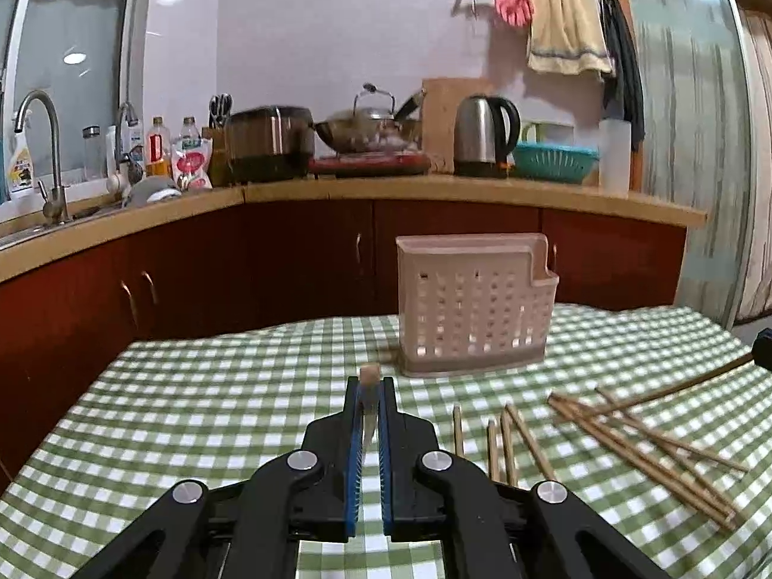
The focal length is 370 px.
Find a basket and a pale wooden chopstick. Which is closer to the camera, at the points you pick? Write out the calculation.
Basket: at (475, 299), depth ≈ 36.7 cm
Pale wooden chopstick: at (544, 466), depth ≈ 25.3 cm
Comparison: 25.3 < 36.7
Closer: pale wooden chopstick
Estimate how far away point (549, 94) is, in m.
1.019
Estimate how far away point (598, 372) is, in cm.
37.9
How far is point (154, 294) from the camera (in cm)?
63.5
